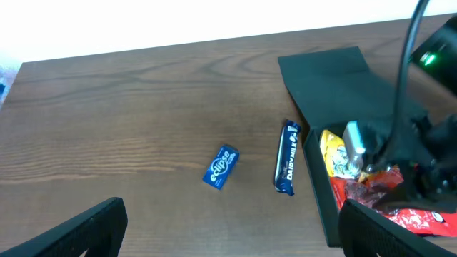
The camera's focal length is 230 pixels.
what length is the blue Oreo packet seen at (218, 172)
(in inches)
about 3.2 inches

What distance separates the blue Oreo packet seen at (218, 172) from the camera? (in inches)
about 16.9 inches

